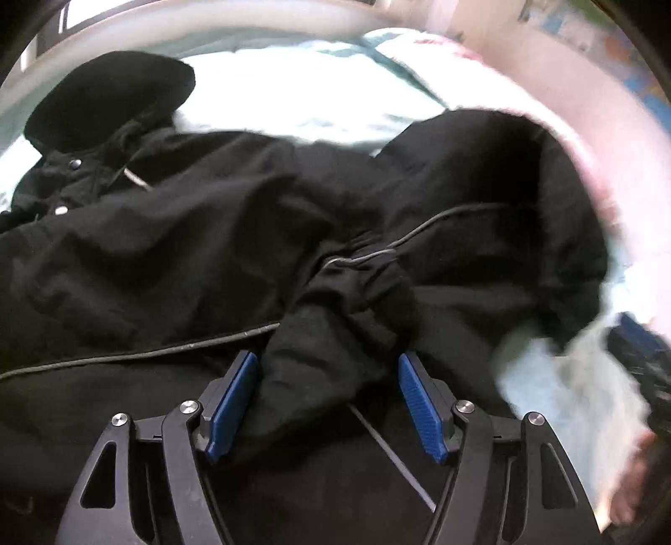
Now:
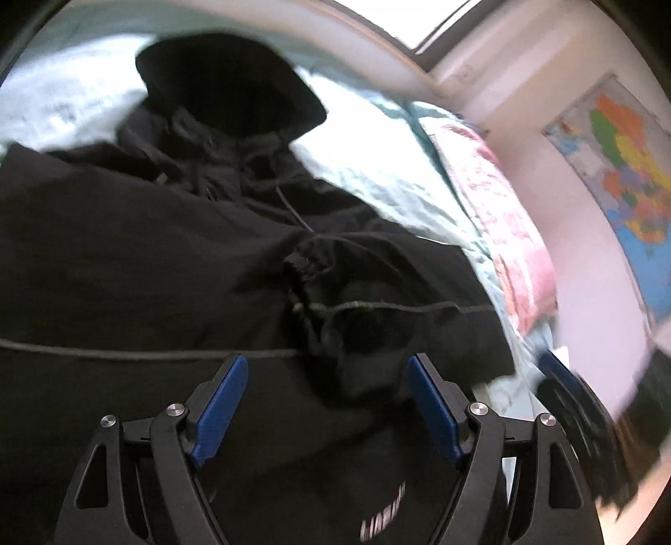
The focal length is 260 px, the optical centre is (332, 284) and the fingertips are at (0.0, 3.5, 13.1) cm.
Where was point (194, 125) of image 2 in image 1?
[60, 158]
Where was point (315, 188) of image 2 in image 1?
[167, 148]
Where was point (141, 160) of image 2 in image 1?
[18, 213]
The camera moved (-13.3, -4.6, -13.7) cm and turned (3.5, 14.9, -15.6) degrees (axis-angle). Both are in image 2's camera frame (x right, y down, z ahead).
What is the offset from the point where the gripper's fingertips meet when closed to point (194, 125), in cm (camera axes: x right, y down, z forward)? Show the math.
Match in image 1: (60, 158)
Lens distortion: too large to triangulate
Depth ≈ 20.1 cm
Right of the camera ≈ -14.1 cm
Down from the camera ≈ -16.3 cm
Offset = (right, down, depth) − fingertips = (-14.1, -16.3, 20.1) − (0.0, 3.5, 13.1) = (-14.1, -19.8, 7.0) cm
Between the fingers? no
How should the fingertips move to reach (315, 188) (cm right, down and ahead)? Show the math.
Match in image 1: (167, 148)
Lens distortion: too large to triangulate
Depth ≈ 28.9 cm
Right of the camera ≈ -2.0 cm
Down from the camera ≈ -11.2 cm
Offset = (right, down, depth) − fingertips = (-2.0, -11.2, 28.9) − (0.0, 3.5, 13.1) = (-2.0, -14.7, 15.8) cm
Between the fingers? no
